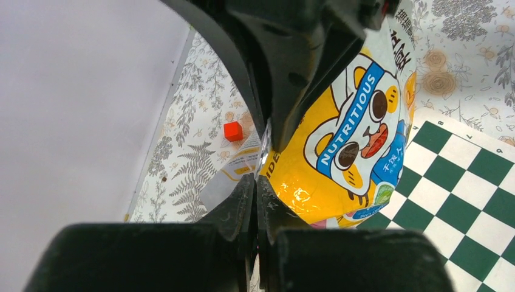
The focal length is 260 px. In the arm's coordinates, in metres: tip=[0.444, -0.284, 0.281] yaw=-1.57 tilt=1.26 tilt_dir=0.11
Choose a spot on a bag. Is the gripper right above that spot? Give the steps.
Bag: at (340, 152)
Where the gripper would land: (314, 224)
Offset right in the picture ≈ 0.048 m
Offset up in the picture ≈ 0.034 m
Picture right, in the arm's axes = (cos(yaw), sin(yaw)) = (cos(-1.57), sin(-1.57)) = (0.001, -1.000)
Picture up, in the arm's axes = (-sin(yaw), cos(yaw)) = (1.000, 0.001)
Move = offset right * picture right + offset up * picture up = 0.048 * (0.001, -1.000) + 0.034 * (1.000, 0.001) = (0.034, -0.048) m
New position = tip + move = (0.444, -0.284) + (0.034, -0.048) = (0.478, -0.332) m
Length of the move = sqrt(0.034^2 + (-0.048)^2) = 0.059 m
Lined up (within 0.02 m)? 0.059 >= 0.02, so no
